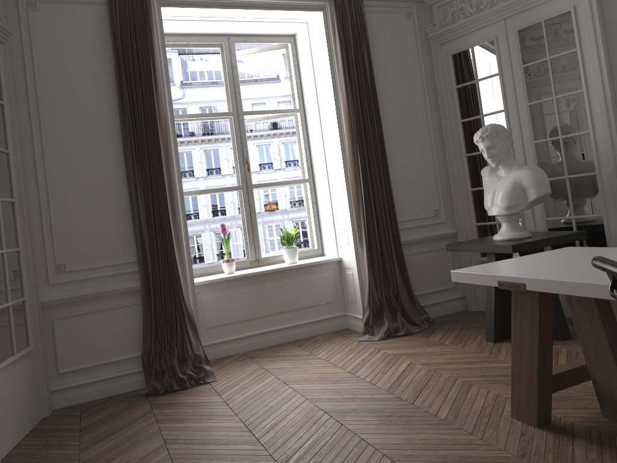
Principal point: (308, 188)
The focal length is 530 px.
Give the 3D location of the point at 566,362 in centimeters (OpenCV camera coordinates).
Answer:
(165, 111, 341)

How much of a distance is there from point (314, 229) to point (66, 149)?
8.34ft

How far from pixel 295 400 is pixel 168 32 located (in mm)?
3510

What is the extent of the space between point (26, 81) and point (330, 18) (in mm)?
2631

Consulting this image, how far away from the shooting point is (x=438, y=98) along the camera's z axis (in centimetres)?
529

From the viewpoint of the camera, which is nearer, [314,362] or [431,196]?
[314,362]

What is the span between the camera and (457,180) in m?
5.20

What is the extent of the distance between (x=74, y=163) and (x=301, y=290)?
7.50 ft

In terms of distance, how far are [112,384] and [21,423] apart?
0.74 metres

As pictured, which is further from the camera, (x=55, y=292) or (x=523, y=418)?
(x=55, y=292)

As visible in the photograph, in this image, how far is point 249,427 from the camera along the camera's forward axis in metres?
3.02

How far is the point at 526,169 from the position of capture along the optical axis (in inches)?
159

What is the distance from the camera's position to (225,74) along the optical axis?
5.40 m

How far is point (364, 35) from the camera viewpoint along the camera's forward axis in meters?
5.01

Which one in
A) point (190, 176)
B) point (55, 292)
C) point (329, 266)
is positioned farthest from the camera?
point (190, 176)

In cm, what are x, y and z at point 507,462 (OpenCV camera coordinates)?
(85, 117, 227)

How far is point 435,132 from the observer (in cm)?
536

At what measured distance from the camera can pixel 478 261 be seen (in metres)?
5.11

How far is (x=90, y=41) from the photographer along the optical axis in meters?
4.17

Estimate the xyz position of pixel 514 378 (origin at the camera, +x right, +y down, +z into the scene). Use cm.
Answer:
(103, 95, 265)

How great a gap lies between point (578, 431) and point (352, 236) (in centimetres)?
267

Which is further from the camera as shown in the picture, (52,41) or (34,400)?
(52,41)

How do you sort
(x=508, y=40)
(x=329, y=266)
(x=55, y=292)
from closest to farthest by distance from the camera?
(x=55, y=292) < (x=508, y=40) < (x=329, y=266)
